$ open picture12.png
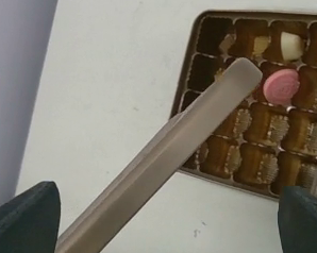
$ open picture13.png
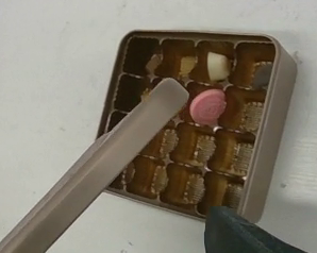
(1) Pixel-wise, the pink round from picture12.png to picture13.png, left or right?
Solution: left
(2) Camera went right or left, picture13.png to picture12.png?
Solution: left
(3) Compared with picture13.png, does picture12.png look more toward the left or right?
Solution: left
